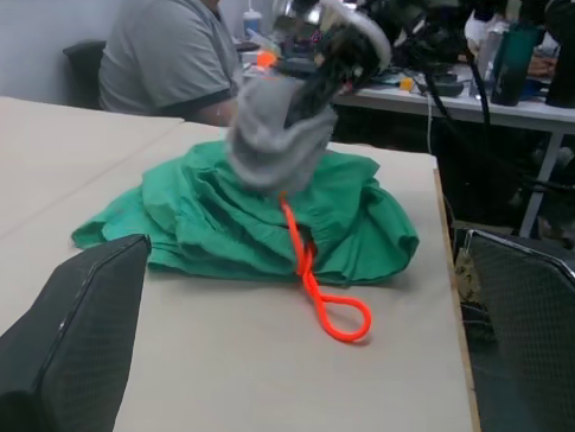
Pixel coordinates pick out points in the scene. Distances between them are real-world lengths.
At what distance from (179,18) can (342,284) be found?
681mm

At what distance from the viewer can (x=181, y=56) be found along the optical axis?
2.796ft

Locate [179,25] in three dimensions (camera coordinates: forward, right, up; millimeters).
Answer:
(847, -201, 353)

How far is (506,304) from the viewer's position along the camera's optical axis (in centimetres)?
8.8

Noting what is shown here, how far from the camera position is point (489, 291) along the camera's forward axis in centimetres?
9.6

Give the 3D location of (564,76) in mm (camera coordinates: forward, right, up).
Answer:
(1058, 612, 308)

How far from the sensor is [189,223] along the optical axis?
36.9 cm

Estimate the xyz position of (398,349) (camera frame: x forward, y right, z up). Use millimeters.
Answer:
(312, 72, -87)

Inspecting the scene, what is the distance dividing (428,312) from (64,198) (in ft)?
1.220

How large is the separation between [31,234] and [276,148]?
0.762 ft

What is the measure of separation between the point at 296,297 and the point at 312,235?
0.177ft

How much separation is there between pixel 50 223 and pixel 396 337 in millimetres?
323

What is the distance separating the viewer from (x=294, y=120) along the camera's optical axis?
39.5 cm

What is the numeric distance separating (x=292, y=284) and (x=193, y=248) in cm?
8.1

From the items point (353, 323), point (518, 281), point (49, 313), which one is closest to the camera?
point (49, 313)

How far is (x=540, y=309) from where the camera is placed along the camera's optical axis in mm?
78

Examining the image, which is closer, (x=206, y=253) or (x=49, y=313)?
(x=49, y=313)

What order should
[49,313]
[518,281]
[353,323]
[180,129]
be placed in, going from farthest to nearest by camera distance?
1. [180,129]
2. [353,323]
3. [518,281]
4. [49,313]

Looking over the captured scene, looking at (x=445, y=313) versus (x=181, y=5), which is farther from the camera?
(x=181, y=5)

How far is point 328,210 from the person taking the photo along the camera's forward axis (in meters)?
0.401

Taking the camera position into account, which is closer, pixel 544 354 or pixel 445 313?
pixel 544 354

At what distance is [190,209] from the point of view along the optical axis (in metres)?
0.386

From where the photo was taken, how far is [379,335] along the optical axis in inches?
12.66
